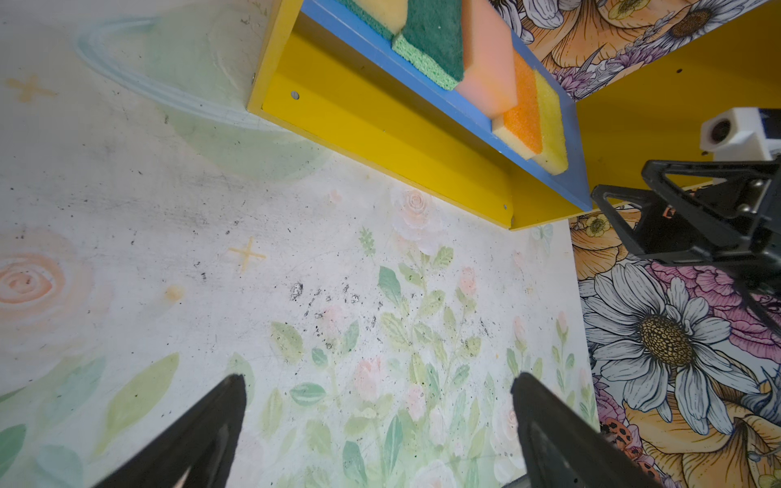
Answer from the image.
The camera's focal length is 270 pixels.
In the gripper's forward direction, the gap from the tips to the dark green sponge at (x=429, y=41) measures twenty centimetres.
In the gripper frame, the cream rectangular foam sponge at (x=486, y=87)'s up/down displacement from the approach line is nine centimetres up.
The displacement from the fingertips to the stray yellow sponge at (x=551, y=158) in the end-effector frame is twenty-two centimetres right, two centimetres up and twenty-eight centimetres forward.
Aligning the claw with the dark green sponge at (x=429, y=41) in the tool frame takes four centimetres right and twelve centimetres up.
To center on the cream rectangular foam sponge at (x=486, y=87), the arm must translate right.
